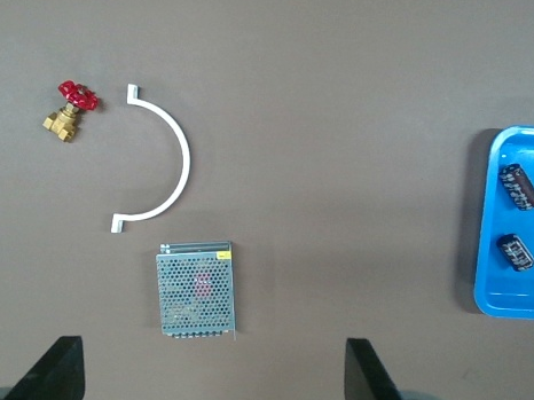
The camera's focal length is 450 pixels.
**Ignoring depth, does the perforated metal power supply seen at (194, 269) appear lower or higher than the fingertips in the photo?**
higher

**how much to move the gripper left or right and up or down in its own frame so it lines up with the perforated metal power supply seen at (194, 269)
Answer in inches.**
2.1 inches to the left, then 2.9 inches down

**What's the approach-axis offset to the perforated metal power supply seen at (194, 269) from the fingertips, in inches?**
16.4 inches

